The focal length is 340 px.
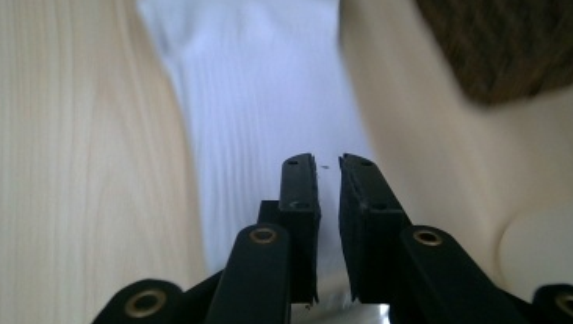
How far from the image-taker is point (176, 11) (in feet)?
0.532

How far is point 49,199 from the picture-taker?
0.425ft

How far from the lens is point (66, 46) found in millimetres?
151

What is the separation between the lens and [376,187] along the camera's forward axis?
7.9cm

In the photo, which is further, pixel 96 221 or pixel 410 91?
pixel 410 91

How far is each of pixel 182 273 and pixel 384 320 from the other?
2.85 inches

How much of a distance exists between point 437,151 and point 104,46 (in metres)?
0.159

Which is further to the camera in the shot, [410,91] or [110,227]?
[410,91]

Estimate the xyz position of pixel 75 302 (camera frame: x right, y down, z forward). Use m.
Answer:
(-0.073, 0.049, 0.119)

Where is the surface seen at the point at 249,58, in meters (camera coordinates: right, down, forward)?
(-0.017, -0.048, 0.157)

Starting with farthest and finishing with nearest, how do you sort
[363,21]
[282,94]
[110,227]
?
[363,21] → [282,94] → [110,227]

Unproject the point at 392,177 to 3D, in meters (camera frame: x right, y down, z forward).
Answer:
(0.047, 0.007, 0.149)

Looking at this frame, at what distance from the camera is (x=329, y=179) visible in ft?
0.429

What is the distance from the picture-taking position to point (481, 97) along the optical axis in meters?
0.157

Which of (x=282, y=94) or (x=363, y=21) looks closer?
(x=282, y=94)

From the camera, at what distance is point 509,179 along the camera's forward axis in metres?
0.156

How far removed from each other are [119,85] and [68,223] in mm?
60

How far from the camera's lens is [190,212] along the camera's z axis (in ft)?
0.435

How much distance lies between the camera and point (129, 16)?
6.30 inches

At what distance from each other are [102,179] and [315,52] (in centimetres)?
10.9

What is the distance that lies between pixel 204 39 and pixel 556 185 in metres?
0.179

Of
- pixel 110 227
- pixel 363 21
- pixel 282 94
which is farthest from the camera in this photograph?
pixel 363 21
